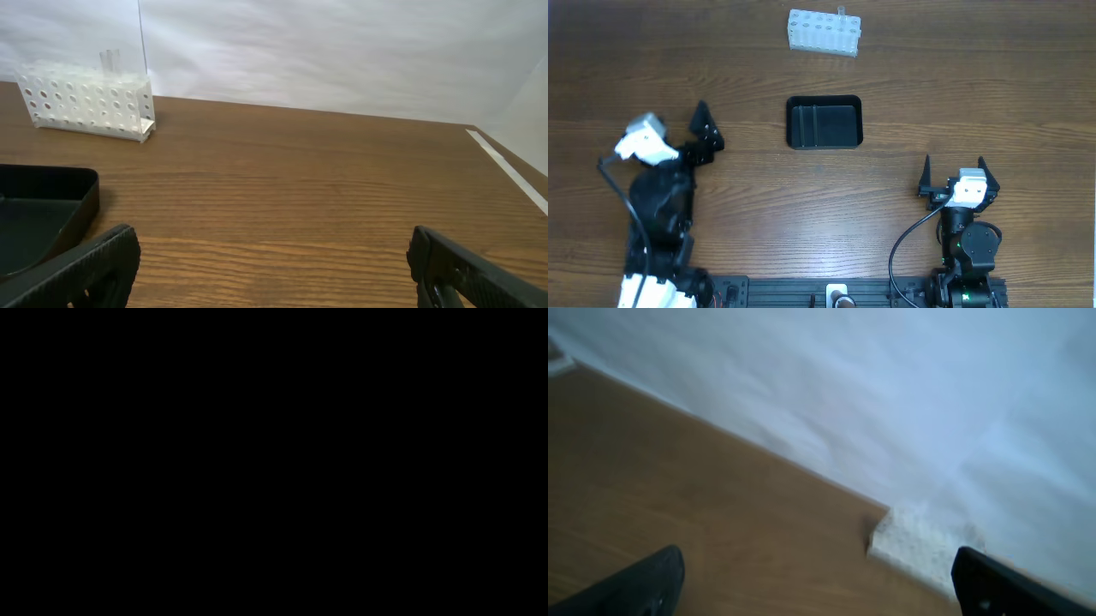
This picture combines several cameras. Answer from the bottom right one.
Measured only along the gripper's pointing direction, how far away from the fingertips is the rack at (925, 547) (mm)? Something like 278 mm.
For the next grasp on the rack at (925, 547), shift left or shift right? I'd say right.
